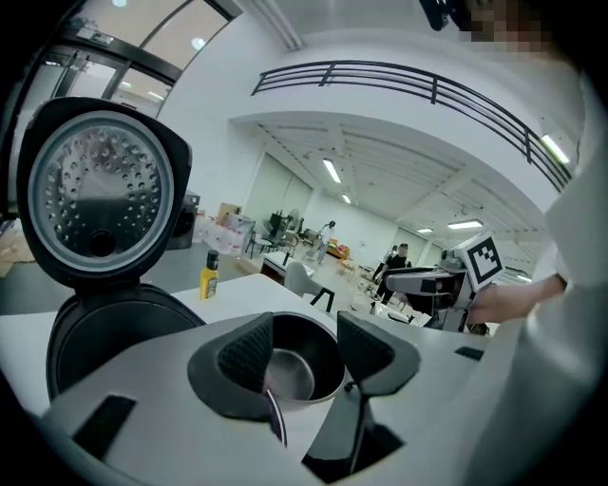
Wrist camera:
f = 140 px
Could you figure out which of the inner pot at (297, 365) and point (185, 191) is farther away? the inner pot at (297, 365)
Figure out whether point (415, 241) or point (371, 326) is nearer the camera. point (371, 326)
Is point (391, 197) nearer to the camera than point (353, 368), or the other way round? point (353, 368)
